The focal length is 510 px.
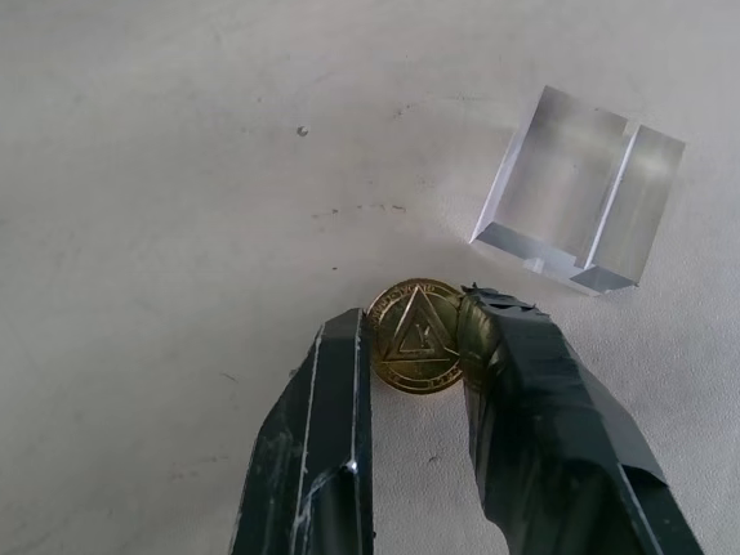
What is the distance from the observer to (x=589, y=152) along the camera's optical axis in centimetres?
9.8

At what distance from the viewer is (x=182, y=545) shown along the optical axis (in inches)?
3.61

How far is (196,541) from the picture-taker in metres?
0.092

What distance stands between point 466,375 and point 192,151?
0.233ft

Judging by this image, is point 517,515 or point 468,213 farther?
point 468,213

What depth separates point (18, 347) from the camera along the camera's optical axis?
97 millimetres

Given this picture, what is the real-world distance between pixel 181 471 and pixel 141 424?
0.012 m

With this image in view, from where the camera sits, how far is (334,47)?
0.362 feet

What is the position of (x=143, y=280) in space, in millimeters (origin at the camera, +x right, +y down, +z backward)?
(-45, 1, -100)

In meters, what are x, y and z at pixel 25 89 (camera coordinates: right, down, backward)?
(-0.072, -0.039, -0.105)

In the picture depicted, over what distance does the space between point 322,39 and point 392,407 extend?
0.261 ft

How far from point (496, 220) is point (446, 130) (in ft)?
0.086

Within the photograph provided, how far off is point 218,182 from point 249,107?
0.018 metres

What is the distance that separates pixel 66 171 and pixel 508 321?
0.092 meters

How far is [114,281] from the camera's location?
0.100 m

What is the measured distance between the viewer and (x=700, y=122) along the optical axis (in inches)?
4.33

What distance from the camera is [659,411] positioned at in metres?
0.099

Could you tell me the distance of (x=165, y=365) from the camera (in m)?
0.098

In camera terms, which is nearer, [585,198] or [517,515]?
[517,515]

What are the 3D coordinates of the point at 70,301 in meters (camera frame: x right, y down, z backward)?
(-0.059, 0.005, -0.099)

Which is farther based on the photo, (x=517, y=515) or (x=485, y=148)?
(x=485, y=148)
